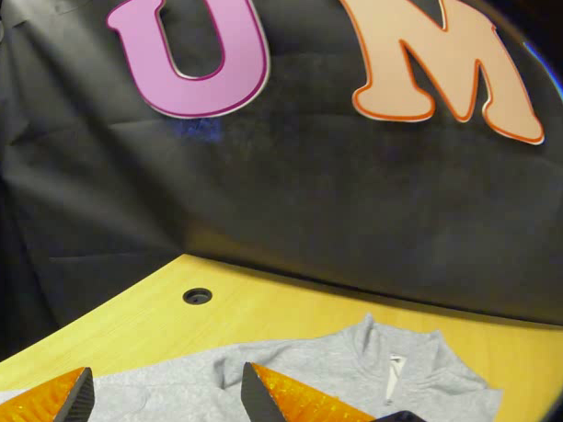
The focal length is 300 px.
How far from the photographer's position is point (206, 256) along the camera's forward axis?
58.8 cm

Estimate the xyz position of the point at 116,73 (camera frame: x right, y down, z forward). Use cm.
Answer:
(-28.5, -32.5, 45.7)

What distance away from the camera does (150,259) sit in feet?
1.88

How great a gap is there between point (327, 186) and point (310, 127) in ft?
0.33

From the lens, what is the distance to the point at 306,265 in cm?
50.9

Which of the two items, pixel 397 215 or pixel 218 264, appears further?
pixel 218 264

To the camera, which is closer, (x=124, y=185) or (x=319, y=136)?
(x=319, y=136)

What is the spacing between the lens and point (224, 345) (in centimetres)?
35.4

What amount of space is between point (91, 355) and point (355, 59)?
601mm

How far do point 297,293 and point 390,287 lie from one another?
165 mm

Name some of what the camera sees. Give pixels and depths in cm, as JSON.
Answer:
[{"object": "zip collar", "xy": [398, 364], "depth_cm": 32.1}, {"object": "table", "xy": [277, 311], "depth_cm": 43.8}]

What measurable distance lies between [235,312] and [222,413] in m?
0.20

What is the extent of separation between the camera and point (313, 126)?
42.7 cm

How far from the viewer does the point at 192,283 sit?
499 millimetres

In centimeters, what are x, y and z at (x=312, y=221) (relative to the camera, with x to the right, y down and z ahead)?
(5.1, 1.7, 48.0)

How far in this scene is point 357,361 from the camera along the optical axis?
0.32 meters

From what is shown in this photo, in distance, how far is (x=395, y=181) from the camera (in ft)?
1.38
